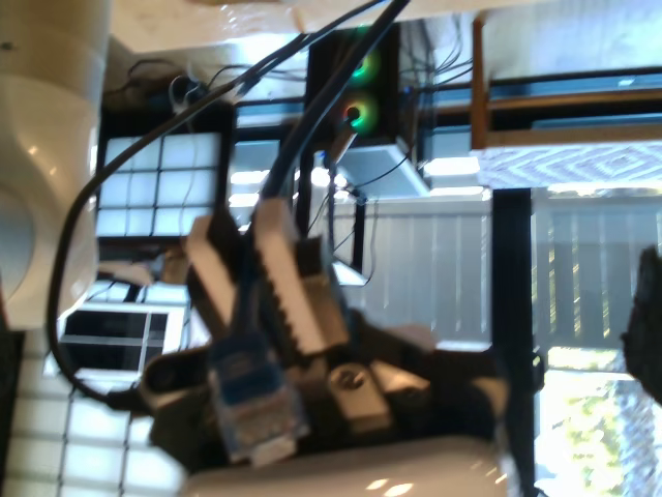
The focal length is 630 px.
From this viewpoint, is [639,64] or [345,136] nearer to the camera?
[345,136]

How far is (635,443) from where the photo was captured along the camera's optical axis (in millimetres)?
2627

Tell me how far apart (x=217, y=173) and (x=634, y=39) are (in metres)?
1.568

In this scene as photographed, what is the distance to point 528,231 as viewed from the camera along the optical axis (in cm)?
187.8

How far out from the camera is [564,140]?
184.3 centimetres

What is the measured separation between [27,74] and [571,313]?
2602 mm

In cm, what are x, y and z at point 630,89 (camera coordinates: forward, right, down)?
(221.7, 105.4, -56.8)

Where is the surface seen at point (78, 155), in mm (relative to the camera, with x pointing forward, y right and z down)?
(443, -175, -67)

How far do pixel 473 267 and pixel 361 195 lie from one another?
3.724 feet

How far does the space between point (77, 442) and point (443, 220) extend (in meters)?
1.894

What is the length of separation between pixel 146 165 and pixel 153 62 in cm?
52.3

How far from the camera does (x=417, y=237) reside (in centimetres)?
302.0

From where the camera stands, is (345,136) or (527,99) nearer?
(345,136)

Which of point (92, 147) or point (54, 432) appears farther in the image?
point (54, 432)

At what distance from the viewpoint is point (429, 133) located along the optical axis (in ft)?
7.321

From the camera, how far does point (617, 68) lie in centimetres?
224.2

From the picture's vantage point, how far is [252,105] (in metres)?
2.651

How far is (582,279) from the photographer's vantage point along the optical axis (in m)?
2.690

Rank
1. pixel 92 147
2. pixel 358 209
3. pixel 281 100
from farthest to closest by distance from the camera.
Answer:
pixel 281 100
pixel 358 209
pixel 92 147

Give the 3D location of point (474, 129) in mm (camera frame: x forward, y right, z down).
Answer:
(1903, 439, -369)

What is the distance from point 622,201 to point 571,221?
21.5 cm

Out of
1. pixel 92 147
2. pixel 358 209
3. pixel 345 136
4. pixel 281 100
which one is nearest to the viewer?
pixel 92 147

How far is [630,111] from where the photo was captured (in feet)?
7.264
